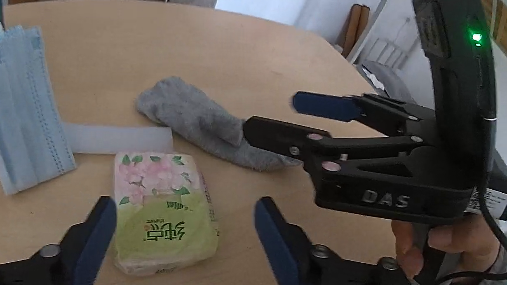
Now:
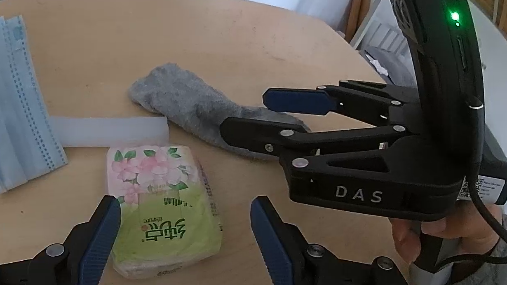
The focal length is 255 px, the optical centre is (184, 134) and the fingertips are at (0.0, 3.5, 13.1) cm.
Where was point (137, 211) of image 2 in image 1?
[140, 212]
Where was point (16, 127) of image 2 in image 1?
[30, 132]
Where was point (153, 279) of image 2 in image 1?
[152, 277]
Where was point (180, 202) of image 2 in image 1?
[181, 205]
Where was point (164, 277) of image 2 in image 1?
[163, 275]
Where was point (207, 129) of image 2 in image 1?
[208, 140]
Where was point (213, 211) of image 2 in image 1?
[211, 217]
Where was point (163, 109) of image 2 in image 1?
[168, 120]
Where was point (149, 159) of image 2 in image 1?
[154, 164]
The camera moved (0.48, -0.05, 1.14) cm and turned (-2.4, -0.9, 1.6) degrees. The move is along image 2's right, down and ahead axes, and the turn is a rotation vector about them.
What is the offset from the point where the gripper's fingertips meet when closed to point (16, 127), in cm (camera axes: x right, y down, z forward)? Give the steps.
Match in image 1: (30, 132)
Lens distortion: too large to triangulate
Depth ≈ 11.2 cm
Right of the camera ≈ -8.8 cm
Down from the camera ≈ -0.4 cm
Offset = (right, down, depth) - fingertips = (-8.8, -0.4, 11.2) - (0.0, 3.5, 13.1) = (-8.8, -3.9, -1.9) cm
Would the fingertips close on that exact spot? no
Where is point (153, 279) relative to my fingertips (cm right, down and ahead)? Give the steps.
Match in image 1: (152, 277)
Lens distortion: large, but it mostly cancels out here
With the camera's turn undone = (152, 277) rotated by (2.4, 0.9, -1.6) degrees = (160, 264)
Shift in y = 264 - 279 = -15 px
Pixels from centre = 264 - 134 = 130 px
Depth = (focal length * move down - pixels from centre * move ahead) / shift = (255 * (-0.05) - 130 * 1.14) / (-15) = (-12.75 - 148.2) / (-15) = -160.95 / (-15) = 10.7 cm
Right of the camera ≈ -1.5 cm
Down from the camera ≈ 7.0 cm
Offset = (right, down, depth) - fingertips = (-1.5, 7.0, 10.7) - (0.0, 3.5, 13.1) = (-1.5, 3.5, -2.4) cm
Would the fingertips close on that exact spot? no
